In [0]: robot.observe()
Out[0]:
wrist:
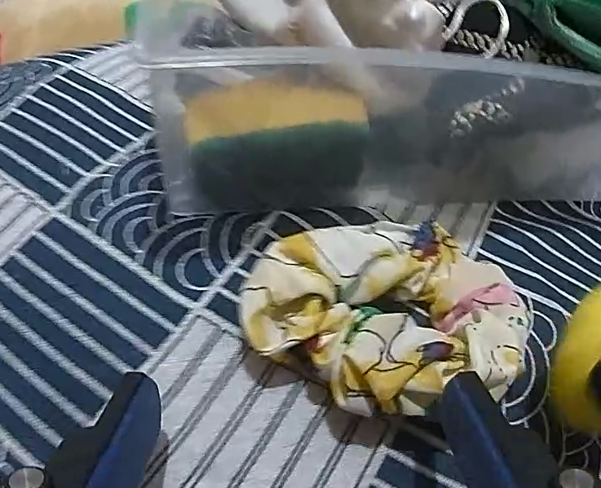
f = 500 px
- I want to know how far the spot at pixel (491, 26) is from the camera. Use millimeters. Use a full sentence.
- The camera sees the spot at pixel (491, 26) at a depth of 195 millimetres.
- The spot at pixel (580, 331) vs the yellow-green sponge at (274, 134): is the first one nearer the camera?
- Yep.
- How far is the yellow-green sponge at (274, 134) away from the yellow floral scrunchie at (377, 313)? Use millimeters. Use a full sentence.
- A string stretched from the yellow-green sponge at (274, 134) to the yellow floral scrunchie at (377, 313) would measure 67 millimetres.
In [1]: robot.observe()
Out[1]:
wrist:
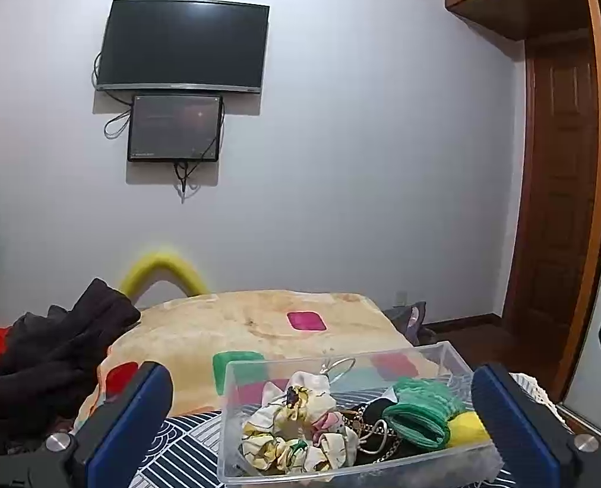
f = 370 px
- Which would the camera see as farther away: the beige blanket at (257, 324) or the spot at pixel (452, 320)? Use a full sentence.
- Of the beige blanket at (257, 324) and the spot at pixel (452, 320), the one farther from the camera is the spot at pixel (452, 320).
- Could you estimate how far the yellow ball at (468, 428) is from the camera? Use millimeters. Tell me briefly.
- The depth of the yellow ball at (468, 428) is 266 millimetres.
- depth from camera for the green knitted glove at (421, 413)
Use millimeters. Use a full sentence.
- The green knitted glove at (421, 413) has a depth from the camera of 261 millimetres.
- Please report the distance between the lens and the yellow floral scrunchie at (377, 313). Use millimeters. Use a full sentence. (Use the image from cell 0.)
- The camera is separated from the yellow floral scrunchie at (377, 313) by 141 millimetres.
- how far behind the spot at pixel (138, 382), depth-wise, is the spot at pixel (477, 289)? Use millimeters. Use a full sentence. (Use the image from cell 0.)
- The additional distance from the camera to the spot at pixel (477, 289), beyond the spot at pixel (138, 382), is 44 millimetres.
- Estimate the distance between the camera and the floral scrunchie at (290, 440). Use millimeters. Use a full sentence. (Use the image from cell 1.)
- Judging by eye, the floral scrunchie at (290, 440) is 267 millimetres from the camera.
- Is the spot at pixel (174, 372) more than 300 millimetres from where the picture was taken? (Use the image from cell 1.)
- Yep.
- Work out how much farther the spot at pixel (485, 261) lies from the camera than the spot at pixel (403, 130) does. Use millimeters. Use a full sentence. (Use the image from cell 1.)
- From the camera, the spot at pixel (485, 261) is more distant than the spot at pixel (403, 130) by 373 millimetres.
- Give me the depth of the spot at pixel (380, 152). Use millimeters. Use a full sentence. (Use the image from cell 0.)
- The spot at pixel (380, 152) has a depth from the camera of 177 millimetres.
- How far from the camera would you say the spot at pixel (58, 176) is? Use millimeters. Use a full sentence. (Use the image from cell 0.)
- The camera is separated from the spot at pixel (58, 176) by 190 millimetres.
